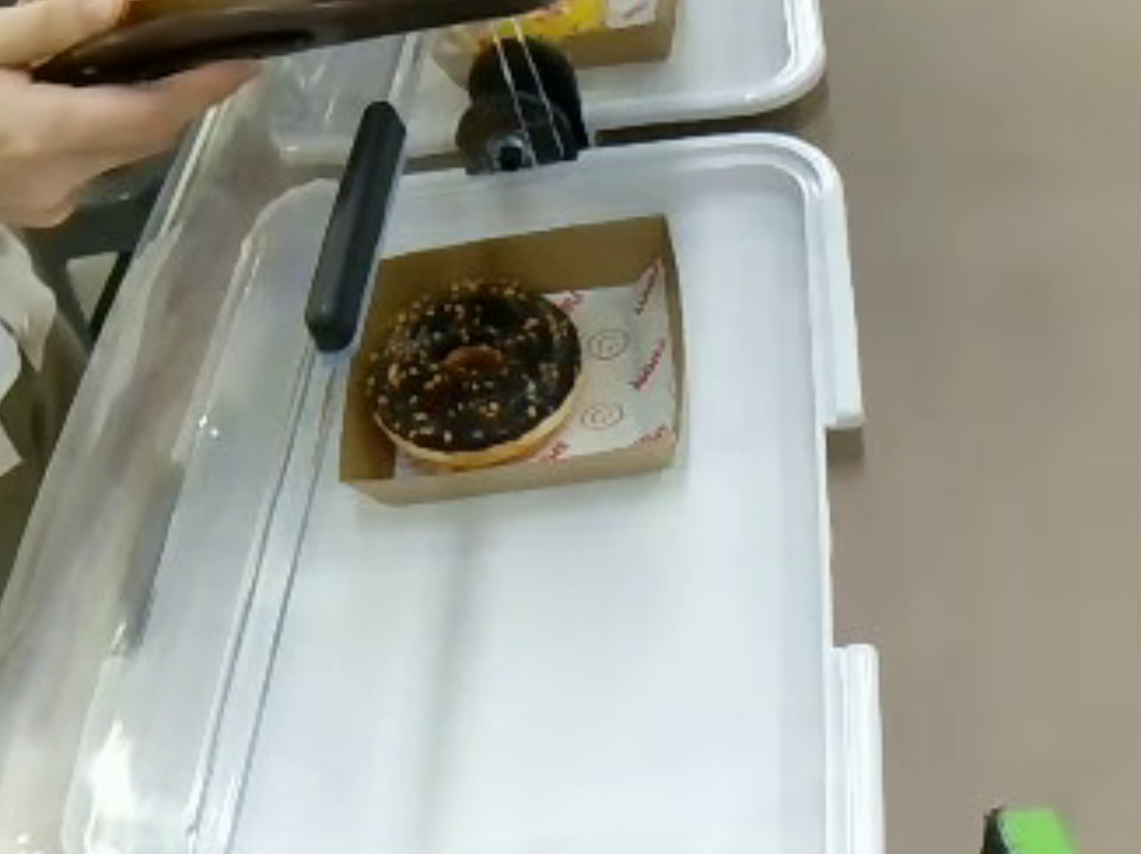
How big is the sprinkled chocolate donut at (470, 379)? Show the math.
True span ≈ 9.2 cm
Opposite edges: (369, 374), (579, 374)
Span in pixels = 579 - 369 = 210 px
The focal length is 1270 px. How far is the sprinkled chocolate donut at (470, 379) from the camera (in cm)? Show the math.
Depth = focal length · true span / span in pixels = 1270 · 9.2 / 210 = 55.6 cm
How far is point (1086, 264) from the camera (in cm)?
53.1
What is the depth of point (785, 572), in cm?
47.1
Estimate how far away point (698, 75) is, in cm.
64.3
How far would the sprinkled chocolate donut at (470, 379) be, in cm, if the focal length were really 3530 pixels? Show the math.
Depth = focal length · true span / span in pixels = 3530 · 9.2 / 210 = 154.6 cm
